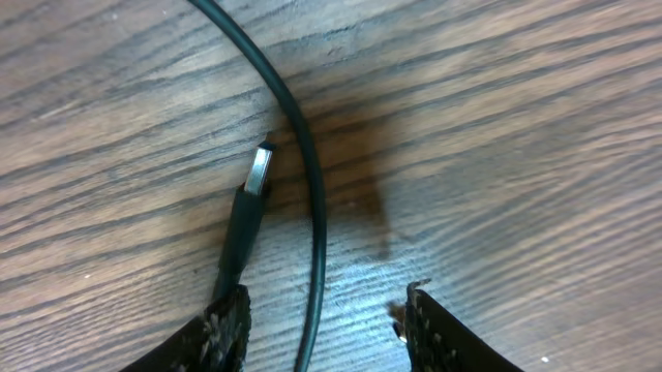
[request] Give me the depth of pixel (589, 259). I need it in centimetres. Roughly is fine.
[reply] That's 12 centimetres.
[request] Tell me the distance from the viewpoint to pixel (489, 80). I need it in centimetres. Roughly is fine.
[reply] Estimated at 10 centimetres.
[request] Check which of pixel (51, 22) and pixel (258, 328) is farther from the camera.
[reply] It's pixel (258, 328).
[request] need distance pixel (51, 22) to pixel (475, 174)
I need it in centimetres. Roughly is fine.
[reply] About 13 centimetres, straight-line.
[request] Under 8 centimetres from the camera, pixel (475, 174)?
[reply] Nope.
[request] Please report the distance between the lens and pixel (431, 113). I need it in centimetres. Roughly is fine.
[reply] Depth: 10 centimetres.
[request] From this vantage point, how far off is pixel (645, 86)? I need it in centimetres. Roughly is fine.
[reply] Approximately 10 centimetres.
